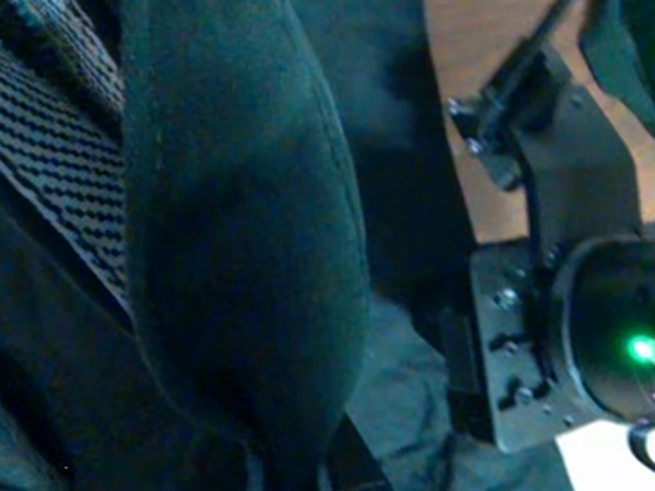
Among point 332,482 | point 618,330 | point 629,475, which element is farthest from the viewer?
point 629,475

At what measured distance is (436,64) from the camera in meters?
0.331

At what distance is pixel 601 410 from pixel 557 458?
0.132m

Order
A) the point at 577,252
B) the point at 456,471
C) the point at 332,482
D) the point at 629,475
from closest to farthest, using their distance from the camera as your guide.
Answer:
the point at 332,482, the point at 577,252, the point at 456,471, the point at 629,475

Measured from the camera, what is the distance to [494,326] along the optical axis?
19.7 cm

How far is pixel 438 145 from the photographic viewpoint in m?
0.320

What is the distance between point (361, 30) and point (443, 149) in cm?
7.5

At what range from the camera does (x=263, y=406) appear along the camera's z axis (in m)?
0.092

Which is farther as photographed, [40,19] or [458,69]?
[458,69]

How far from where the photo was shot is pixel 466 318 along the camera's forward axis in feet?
0.654

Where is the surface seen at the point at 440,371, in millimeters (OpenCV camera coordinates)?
(54, 61, 302)

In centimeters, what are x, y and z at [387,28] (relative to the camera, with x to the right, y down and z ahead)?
(3.1, -11.3, 31.2)

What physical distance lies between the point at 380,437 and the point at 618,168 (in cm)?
15.6

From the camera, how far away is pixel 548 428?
0.201 m

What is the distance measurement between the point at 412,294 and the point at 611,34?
8.93 inches

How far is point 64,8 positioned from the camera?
0.693 ft

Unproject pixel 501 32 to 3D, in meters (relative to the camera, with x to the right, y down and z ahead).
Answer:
(0.102, -0.126, 0.357)

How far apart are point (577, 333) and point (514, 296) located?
2.4 centimetres

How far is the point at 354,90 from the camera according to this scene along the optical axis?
30.2 centimetres

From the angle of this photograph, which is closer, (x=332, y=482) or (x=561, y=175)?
(x=332, y=482)

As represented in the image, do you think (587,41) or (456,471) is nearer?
(456,471)

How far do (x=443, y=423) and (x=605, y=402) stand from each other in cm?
12.0

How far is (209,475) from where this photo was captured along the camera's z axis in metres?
0.069
